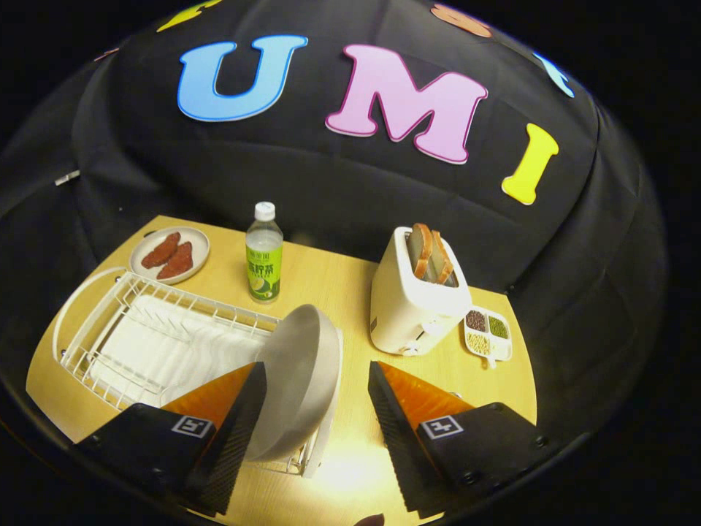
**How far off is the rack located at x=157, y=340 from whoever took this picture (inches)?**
Roughly 12.8 in.

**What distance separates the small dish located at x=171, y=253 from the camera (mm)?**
Roughly 463 mm.

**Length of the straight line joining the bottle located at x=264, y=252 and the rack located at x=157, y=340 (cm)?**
Roughly 26.2 cm.

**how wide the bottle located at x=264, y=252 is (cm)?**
Roughly 5.6 cm.

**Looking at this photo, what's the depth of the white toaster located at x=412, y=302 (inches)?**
Roughly 12.1 in.

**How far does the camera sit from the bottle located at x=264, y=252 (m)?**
Roughly 0.349 m.

